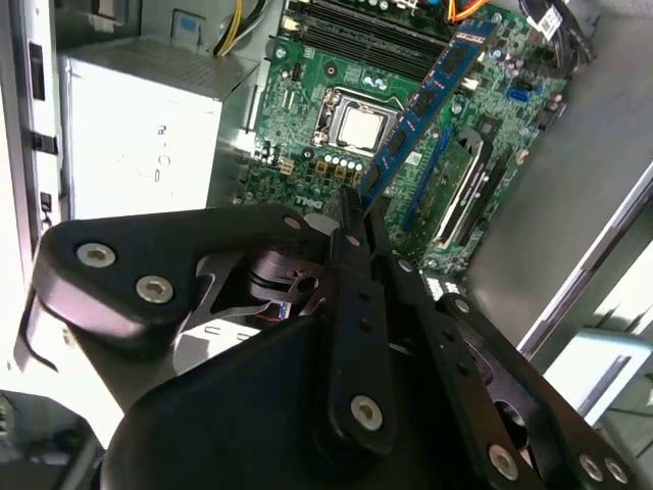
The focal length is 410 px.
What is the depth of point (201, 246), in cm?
8.7
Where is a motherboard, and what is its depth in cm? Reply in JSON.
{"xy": [350, 61], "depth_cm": 32.9}
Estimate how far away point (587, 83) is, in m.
0.32
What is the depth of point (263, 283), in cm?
11.0
